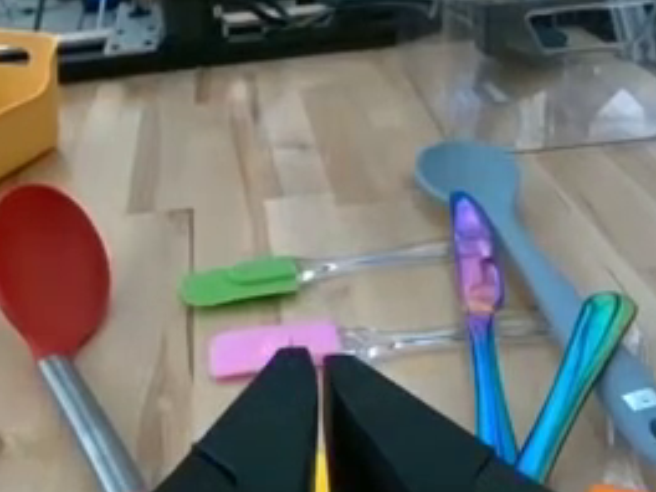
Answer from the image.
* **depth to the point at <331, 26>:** 71.3 cm.
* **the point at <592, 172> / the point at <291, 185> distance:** 17.3 cm.
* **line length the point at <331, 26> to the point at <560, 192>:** 32.6 cm.
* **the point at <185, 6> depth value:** 70.9 cm.
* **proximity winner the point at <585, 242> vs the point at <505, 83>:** The point at <585, 242>.
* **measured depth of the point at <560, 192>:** 46.1 cm.
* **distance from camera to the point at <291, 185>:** 47.3 cm.
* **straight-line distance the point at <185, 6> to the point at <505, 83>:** 33.2 cm.
